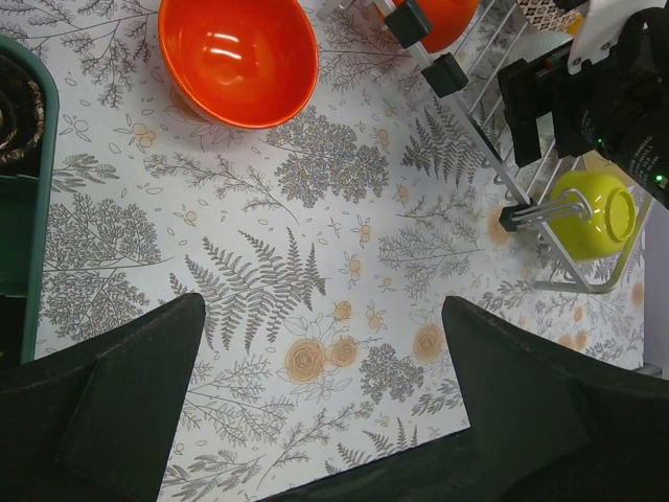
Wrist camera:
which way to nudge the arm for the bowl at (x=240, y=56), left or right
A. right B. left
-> B
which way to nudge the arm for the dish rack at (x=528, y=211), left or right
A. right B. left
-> A
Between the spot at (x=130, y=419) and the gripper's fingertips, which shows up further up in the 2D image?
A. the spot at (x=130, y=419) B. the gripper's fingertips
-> B
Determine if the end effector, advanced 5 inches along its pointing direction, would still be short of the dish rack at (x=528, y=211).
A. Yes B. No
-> A
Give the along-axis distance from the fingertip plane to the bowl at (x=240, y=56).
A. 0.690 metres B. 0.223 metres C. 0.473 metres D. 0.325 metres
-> B
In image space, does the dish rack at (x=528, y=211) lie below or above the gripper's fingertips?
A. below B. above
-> B
